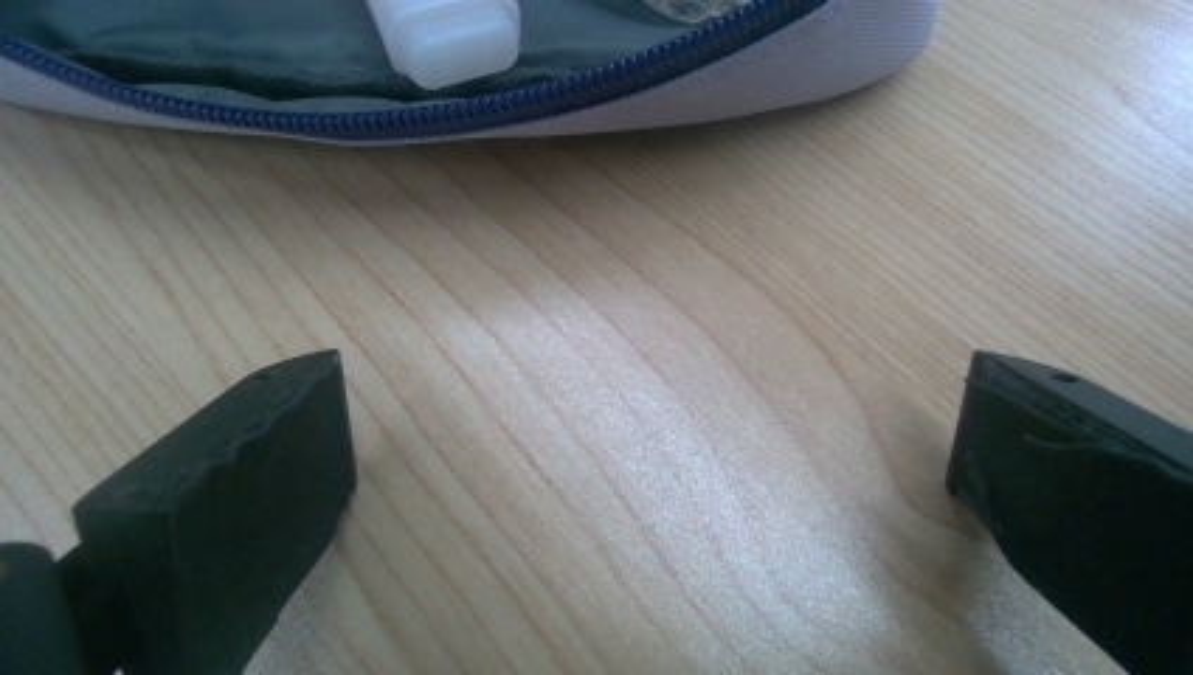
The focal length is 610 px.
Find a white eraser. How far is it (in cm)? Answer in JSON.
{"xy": [448, 37], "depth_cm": 10.5}
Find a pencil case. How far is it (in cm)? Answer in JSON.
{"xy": [229, 66], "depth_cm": 12.3}
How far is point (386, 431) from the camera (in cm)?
10.0
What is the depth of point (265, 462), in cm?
6.1
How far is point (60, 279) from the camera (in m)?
0.11
